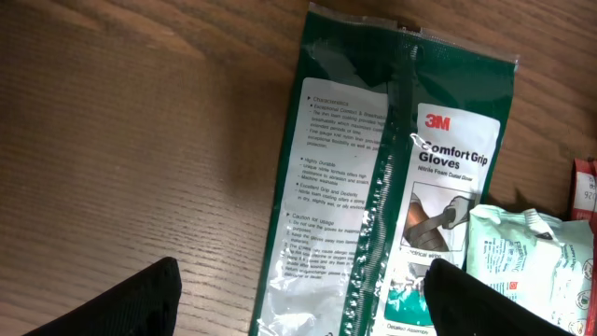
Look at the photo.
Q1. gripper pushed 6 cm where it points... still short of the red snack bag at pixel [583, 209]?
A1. Yes.

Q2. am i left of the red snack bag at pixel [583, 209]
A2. Yes.

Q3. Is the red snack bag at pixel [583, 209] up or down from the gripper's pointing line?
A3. Down.

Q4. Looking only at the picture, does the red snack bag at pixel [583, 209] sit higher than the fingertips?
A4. Yes.

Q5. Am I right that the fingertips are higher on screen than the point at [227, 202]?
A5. No.

